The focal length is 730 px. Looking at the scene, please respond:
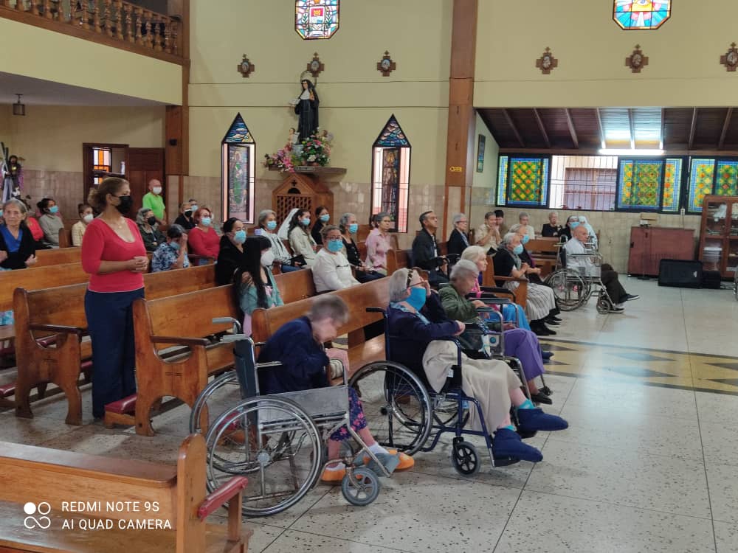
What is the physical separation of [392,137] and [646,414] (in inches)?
342

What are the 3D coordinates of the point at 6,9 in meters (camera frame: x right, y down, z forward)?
(-4.90, -3.62, 9.86)

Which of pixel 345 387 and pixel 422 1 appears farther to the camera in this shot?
pixel 422 1

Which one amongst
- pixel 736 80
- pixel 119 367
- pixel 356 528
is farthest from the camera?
pixel 736 80

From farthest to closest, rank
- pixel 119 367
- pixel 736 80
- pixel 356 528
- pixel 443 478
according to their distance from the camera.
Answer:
1. pixel 736 80
2. pixel 119 367
3. pixel 443 478
4. pixel 356 528

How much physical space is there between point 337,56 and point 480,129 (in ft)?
9.47

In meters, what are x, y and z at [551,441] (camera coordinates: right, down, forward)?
(1.14, 1.03, 4.54)

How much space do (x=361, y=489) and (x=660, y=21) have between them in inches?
413

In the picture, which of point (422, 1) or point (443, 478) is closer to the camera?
point (443, 478)

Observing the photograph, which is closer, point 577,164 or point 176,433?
point 176,433

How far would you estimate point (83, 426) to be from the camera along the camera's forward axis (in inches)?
177

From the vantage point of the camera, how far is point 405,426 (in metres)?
4.46

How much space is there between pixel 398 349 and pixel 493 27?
9.44 m

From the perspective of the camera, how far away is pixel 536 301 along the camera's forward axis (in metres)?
7.83

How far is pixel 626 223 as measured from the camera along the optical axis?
14.4 metres

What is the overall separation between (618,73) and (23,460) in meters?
11.6

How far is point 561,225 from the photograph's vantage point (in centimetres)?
1443

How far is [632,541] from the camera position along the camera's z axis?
324 cm

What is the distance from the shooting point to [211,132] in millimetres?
13883

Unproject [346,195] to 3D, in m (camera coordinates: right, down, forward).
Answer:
(-0.41, -1.49, 13.36)

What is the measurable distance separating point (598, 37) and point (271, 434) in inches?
412

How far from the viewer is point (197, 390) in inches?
167

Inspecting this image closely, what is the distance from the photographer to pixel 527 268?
26.5ft
